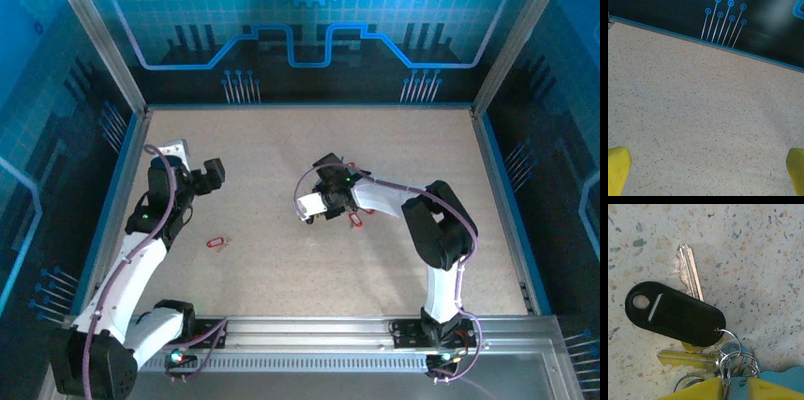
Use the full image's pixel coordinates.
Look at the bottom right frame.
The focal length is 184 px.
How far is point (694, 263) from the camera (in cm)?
8.7
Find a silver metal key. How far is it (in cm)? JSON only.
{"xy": [689, 269], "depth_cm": 8.7}
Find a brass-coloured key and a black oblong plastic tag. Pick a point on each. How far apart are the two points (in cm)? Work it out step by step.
Brass-coloured key: at (682, 360), depth: about 9.6 cm
Black oblong plastic tag: at (675, 314), depth: about 8.3 cm
Gap in the image plane: about 2.4 cm
Depth gap = 9.6 - 8.3 = 1.3 cm
Total distance = sqrt(gap in the image plane^2 + depth gap^2) = sqrt(2.4^2 + 1.3^2) = 2.7 cm
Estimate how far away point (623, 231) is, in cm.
7.2
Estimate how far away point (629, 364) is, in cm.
8.6
